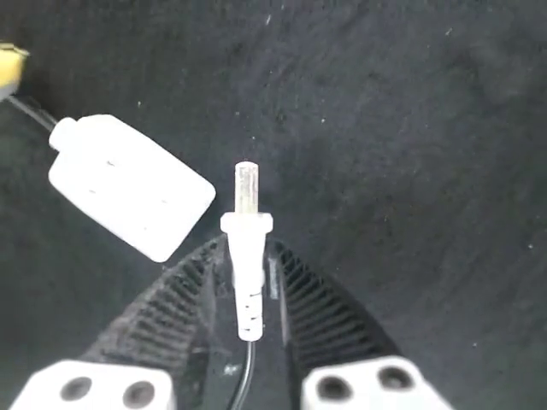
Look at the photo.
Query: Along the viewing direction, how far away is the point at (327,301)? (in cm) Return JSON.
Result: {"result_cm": 9.8}
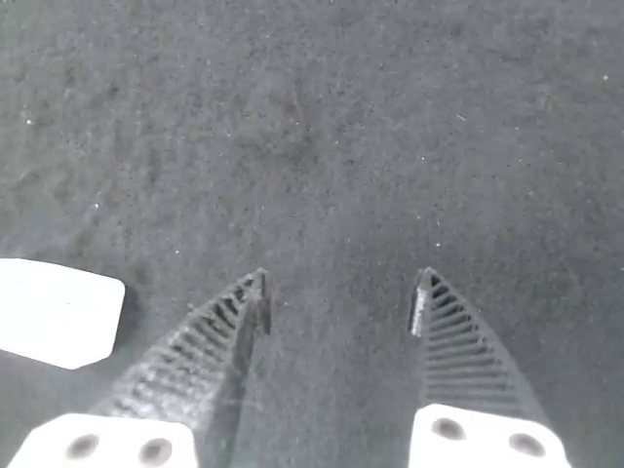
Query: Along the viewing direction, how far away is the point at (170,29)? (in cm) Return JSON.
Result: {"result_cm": 17.9}
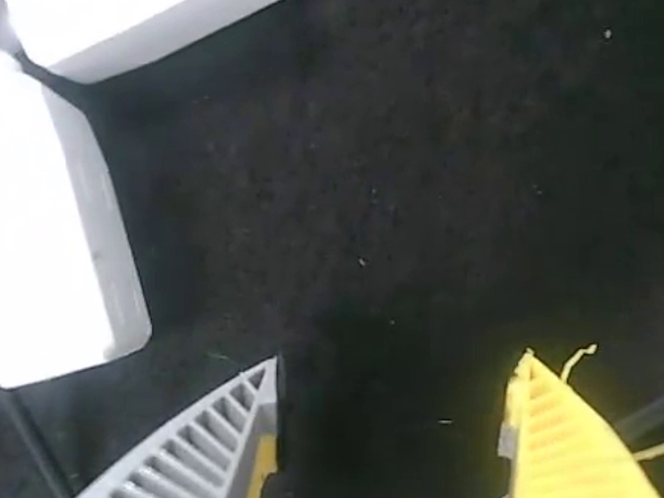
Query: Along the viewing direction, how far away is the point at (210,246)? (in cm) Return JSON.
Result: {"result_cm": 14.1}
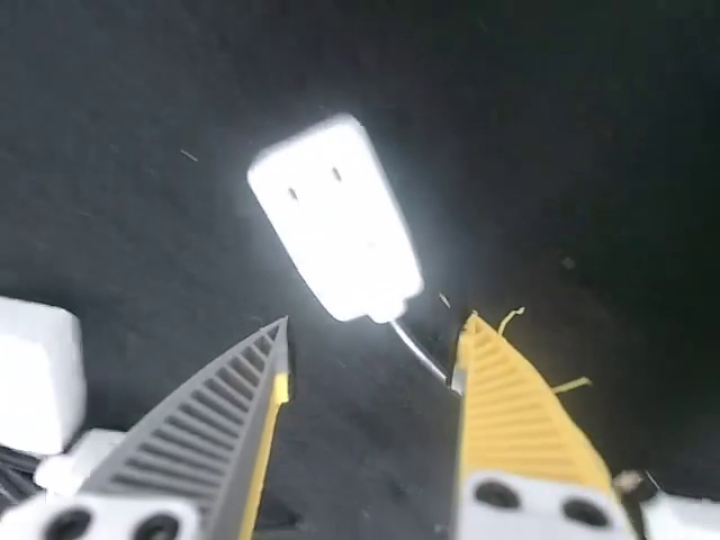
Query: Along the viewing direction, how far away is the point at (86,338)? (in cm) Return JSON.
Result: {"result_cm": 17.4}
